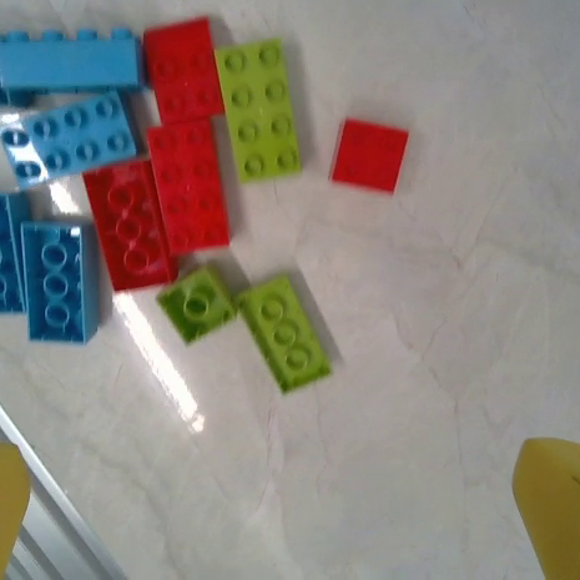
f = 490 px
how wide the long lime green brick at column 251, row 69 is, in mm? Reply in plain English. The long lime green brick at column 251, row 69: about 31 mm.
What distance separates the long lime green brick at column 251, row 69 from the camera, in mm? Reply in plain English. About 229 mm from the camera.
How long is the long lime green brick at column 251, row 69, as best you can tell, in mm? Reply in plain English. About 62 mm, I think.
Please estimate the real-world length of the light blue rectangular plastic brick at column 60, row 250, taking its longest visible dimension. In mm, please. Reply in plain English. It's about 64 mm long.
